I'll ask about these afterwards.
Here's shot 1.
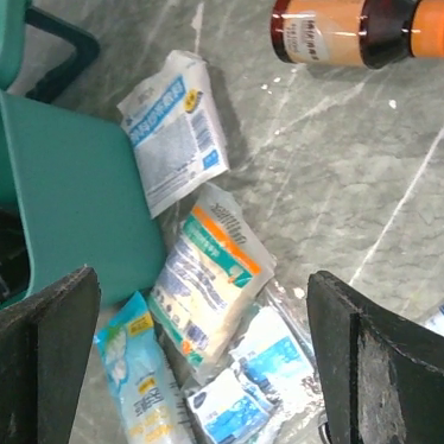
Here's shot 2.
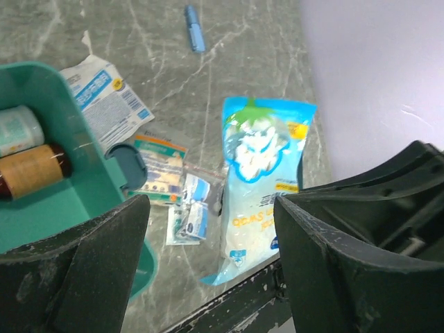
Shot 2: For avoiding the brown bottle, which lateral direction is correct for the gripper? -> right
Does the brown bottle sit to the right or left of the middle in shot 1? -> right
